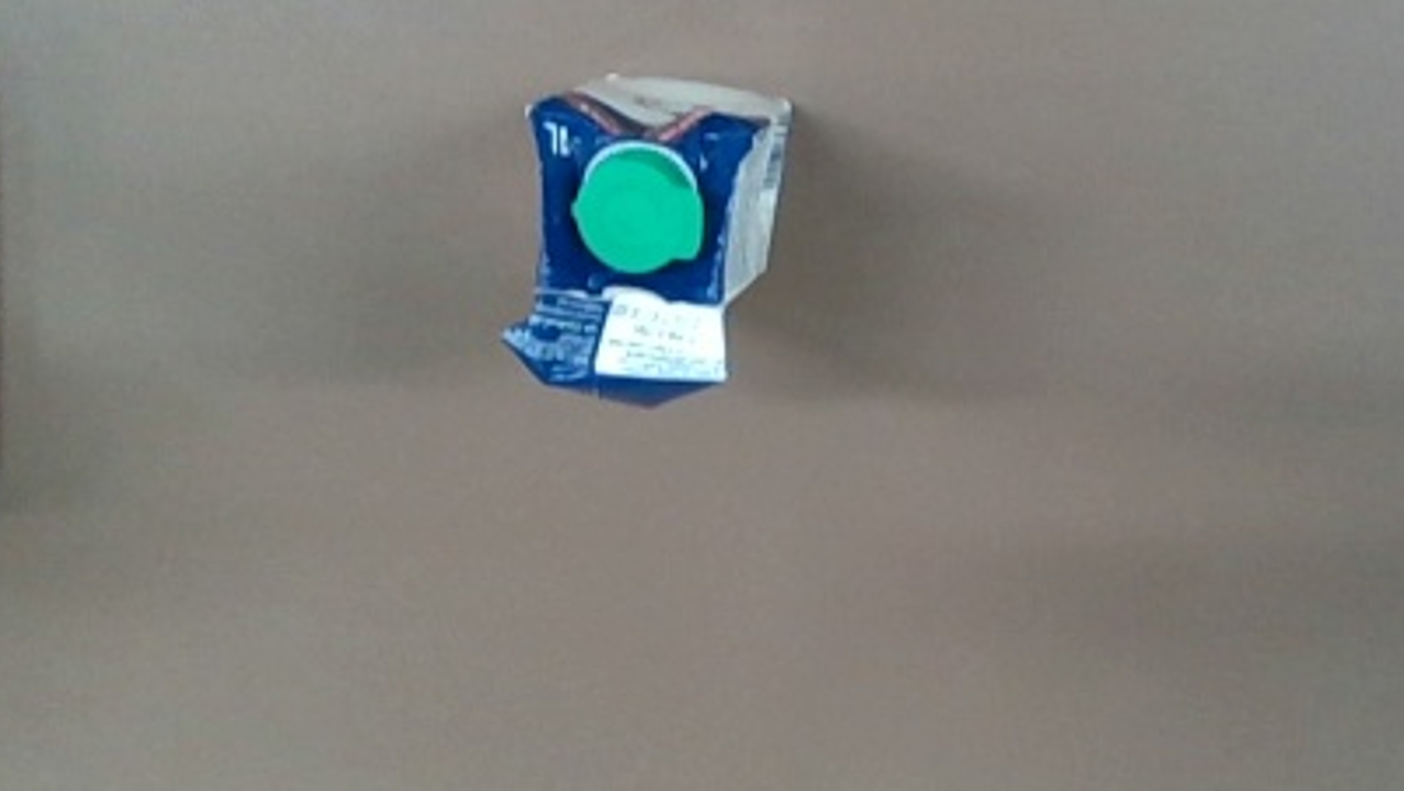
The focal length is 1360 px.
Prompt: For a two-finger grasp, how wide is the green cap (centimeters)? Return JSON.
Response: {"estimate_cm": 3.4}

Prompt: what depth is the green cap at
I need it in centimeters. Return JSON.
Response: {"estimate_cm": 36.1}

